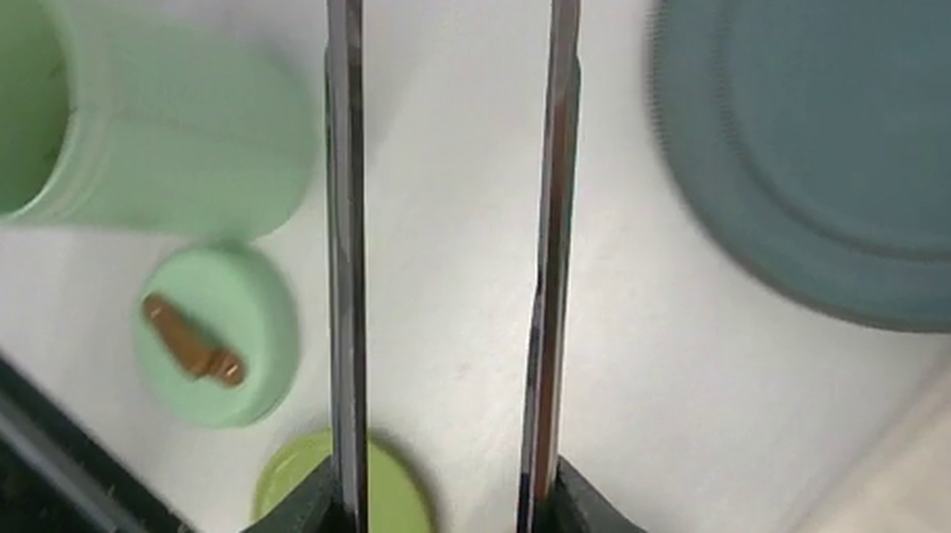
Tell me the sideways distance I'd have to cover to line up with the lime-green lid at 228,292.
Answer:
Left by 12.1 centimeters
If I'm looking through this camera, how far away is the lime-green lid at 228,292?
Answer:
Roughly 44.3 centimeters
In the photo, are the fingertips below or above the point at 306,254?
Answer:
Below
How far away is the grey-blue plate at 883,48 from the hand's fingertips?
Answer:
Roughly 27.4 centimeters
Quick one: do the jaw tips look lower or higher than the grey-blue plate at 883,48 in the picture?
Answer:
Lower
